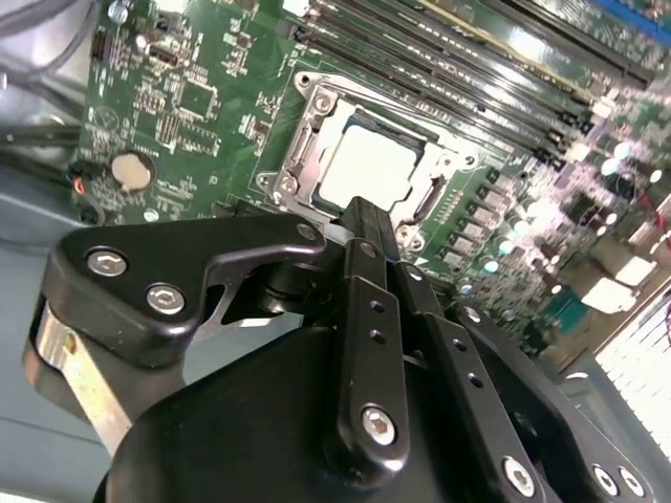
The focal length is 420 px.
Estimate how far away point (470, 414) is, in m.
0.072
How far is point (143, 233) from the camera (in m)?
0.083
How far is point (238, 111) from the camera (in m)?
0.207
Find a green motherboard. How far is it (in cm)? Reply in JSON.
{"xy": [541, 96], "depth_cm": 20.0}
